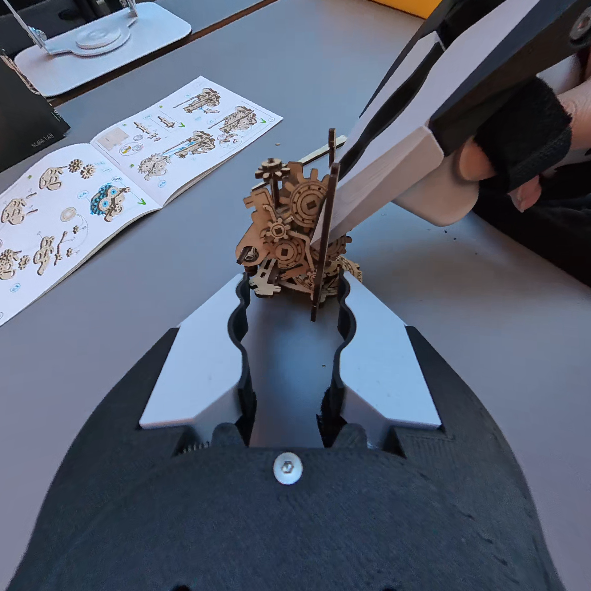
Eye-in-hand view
- is the camera less than 9.8 cm away from pixel (200, 368)
True or false?
- true
- what's the real distance pixel (200, 368) to pixel (260, 255)
No need to be exact.
- around 7 cm
- Give me the direct distance from pixel (156, 65) to pixel (339, 59). No need to be exact.
- around 24 cm
- how far behind pixel (260, 255), depth-wise, is pixel (339, 59)? No need to be exact.
- around 16 cm
- Depth estimate for pixel (199, 359), please. No need to be exact.
- around 8 cm
